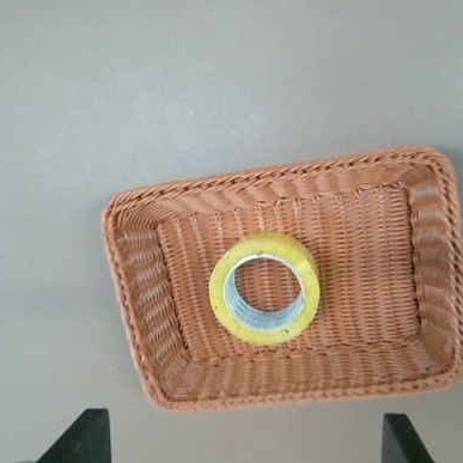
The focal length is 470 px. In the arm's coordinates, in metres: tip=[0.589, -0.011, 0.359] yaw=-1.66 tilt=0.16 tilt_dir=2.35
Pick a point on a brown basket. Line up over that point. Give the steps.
Brown basket: at (375, 215)
Going straight down, the gripper lands at: (297, 262)
Gap right in the image ~ 0.080 m
Gap up in the image ~ 0.040 m
Image right, in the arm's axes = (cos(yaw), sin(yaw)) = (cos(-1.66), sin(-1.66)) = (-0.089, -0.996)
Image up, in the arm's axes = (-sin(yaw), cos(yaw)) = (0.996, -0.089)
Move = gap right * image right + gap up * image up = 0.080 * (-0.089, -0.996) + 0.040 * (0.996, -0.089) = (0.033, -0.083) m
Target = tip + move = (0.589, -0.011) + (0.033, -0.083) = (0.622, -0.094) m
Length of the move = sqrt(0.033**2 + (-0.083)**2) = 0.089 m
Lined up before the move (within 0.02 m)? 0.089 >= 0.02, so no
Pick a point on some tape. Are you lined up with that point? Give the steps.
Tape: at (257, 327)
Going straight down, the gripper lands at: (297, 262)
Gap right in the image ~ -0.043 m
Gap up in the image ~ -0.072 m
Image right, in the arm's axes = (cos(yaw), sin(yaw)) = (cos(-1.66), sin(-1.66)) = (-0.089, -0.996)
Image up, in the arm's axes = (-sin(yaw), cos(yaw)) = (0.996, -0.089)
Move = gap right * image right + gap up * image up = -0.043 * (-0.089, -0.996) + (-0.072) * (0.996, -0.089) = (-0.068, 0.049) m
Target = tip + move = (0.589, -0.011) + (-0.068, 0.049) = (0.521, 0.038) m
Length of the move = sqrt((-0.068)**2 + 0.049**2) = 0.084 m
Lined up (within 0.02 m)? 0.084 >= 0.02, so no
